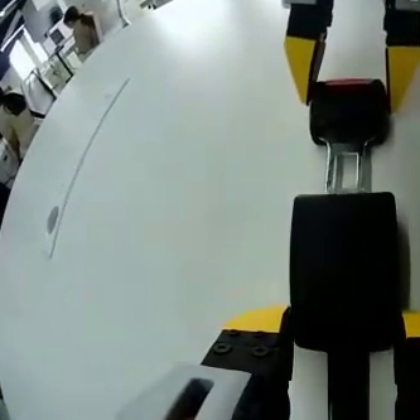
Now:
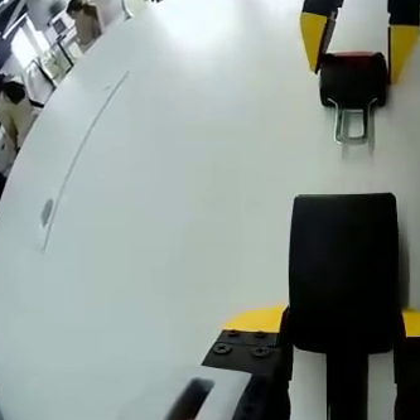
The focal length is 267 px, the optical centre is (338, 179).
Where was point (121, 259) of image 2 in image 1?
[127, 264]
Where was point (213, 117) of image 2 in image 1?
[214, 121]
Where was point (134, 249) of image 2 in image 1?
[139, 253]
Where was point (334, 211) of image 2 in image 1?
[335, 206]
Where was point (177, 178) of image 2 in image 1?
[180, 182]
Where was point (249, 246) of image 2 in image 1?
[253, 245]
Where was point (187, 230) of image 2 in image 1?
[191, 232]
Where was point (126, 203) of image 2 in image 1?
[130, 209]
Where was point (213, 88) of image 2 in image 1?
[212, 93]
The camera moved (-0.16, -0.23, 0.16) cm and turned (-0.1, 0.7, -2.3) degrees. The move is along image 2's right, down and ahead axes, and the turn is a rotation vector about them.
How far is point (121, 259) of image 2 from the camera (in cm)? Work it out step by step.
Same point in image 1: (127, 264)
Lens distortion: too large to triangulate
Depth ≈ 14.4 cm
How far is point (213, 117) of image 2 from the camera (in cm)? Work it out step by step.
Same point in image 1: (214, 121)
Lens distortion: too large to triangulate
Depth ≈ 20.3 cm
